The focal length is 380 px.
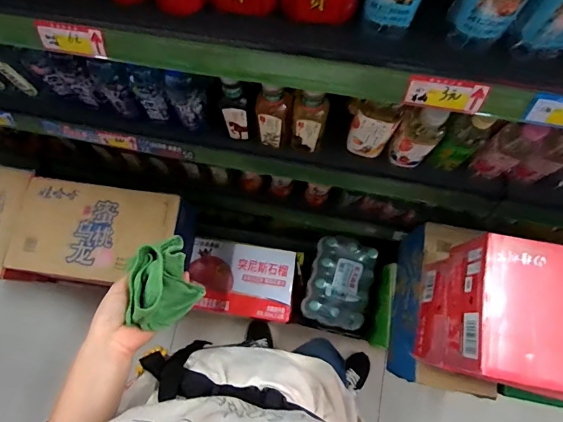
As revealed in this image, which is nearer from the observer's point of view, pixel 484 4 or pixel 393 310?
pixel 484 4

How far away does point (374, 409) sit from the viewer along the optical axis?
1.360m

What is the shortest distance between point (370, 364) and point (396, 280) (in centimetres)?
50.5

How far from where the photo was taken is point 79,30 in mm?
462

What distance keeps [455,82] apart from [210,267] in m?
0.828

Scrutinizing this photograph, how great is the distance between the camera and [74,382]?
0.415m

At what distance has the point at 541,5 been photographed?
39.3 centimetres

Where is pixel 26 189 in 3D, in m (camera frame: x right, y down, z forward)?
(-0.611, -0.051, 0.891)

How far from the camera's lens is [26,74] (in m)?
0.710

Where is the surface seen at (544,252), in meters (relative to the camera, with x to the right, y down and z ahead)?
(0.409, 0.064, 0.619)

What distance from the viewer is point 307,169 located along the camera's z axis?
862mm

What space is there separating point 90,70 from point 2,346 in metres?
1.331

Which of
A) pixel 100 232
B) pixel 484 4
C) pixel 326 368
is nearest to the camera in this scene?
pixel 484 4

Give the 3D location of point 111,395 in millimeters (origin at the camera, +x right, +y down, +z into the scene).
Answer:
(-193, 210, 426)

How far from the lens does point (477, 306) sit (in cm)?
60.6

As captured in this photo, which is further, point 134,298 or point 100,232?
point 100,232

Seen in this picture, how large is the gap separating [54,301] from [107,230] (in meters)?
0.851

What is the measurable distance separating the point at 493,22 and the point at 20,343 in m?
1.778

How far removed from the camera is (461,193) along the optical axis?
84.3cm

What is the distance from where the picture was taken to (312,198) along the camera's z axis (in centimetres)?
108.1

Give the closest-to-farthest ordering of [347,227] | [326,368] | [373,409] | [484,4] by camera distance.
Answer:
[484,4] → [326,368] → [347,227] → [373,409]

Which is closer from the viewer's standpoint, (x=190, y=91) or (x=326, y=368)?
(x=326, y=368)

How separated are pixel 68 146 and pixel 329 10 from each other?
38.38 inches
